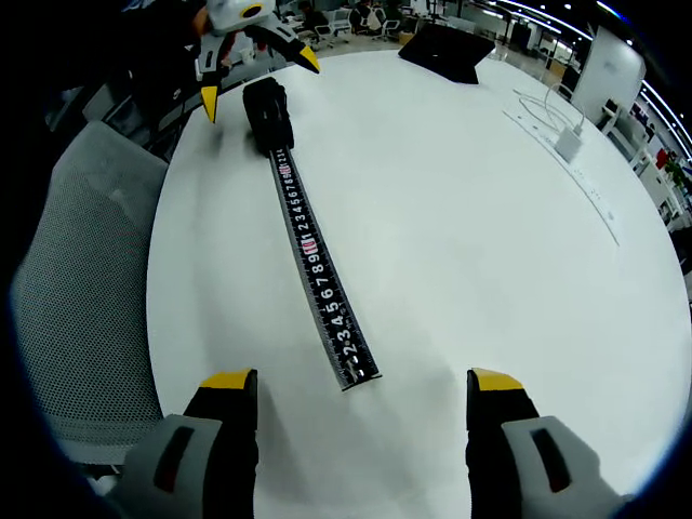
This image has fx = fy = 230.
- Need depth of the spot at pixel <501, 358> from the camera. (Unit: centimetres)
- 13.4 centimetres
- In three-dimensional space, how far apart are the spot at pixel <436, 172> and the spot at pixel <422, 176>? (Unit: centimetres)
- 1.8 centimetres
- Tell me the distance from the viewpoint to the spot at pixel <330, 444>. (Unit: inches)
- 4.7 inches
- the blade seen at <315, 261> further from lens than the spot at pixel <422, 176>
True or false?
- false
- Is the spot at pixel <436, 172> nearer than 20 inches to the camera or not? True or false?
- true
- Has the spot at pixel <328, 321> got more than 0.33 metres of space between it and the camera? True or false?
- false
